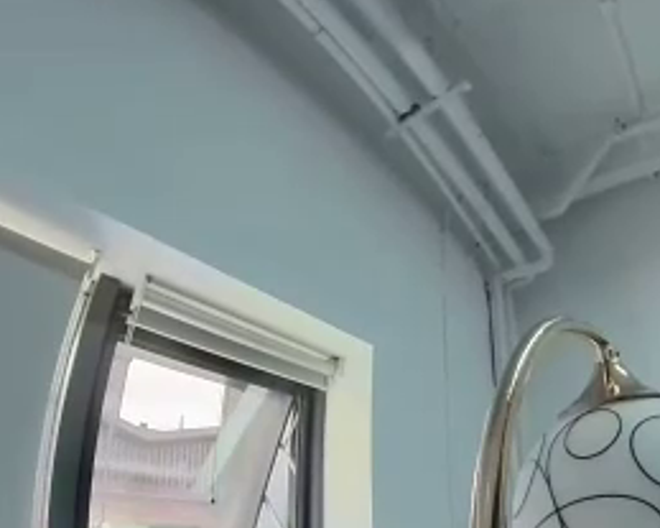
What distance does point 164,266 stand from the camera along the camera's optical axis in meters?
1.031

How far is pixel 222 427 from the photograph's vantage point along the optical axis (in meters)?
1.254

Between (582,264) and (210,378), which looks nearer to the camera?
(210,378)

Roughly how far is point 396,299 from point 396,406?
0.442 m

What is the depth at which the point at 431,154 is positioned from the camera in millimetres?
1806

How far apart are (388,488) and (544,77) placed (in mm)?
2346

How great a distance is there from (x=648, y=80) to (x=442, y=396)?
229.1 centimetres

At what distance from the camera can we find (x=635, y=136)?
209.6 cm

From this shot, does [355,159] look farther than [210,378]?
Yes

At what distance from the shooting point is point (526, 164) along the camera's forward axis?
253.8cm

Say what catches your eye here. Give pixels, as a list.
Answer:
- brass stem [487, 506]
- globe [638, 506]

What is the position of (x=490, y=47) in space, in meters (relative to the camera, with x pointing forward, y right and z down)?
(2.032, 0.776, -1.255)

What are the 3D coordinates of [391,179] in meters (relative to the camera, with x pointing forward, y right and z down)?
(1.910, 0.275, -0.406)

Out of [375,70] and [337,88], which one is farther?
[337,88]

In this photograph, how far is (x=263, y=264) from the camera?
1143mm

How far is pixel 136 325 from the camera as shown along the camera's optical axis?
1030mm

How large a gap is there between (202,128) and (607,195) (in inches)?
100.28

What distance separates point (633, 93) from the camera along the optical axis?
6.303 ft
